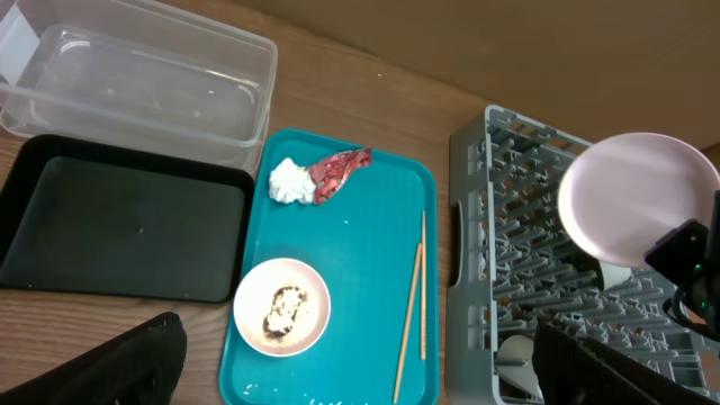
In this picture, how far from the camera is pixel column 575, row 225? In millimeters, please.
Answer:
522 millimeters.
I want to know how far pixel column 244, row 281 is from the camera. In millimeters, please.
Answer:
Estimated at 453 millimeters.
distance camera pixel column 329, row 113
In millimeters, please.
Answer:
Approximately 647 millimeters.
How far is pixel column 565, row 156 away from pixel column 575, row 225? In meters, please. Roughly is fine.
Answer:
I get 0.24 meters.
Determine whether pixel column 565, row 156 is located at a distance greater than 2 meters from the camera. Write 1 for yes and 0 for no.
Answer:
0
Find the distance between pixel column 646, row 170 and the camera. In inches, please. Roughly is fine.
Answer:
Somewhere near 19 inches.
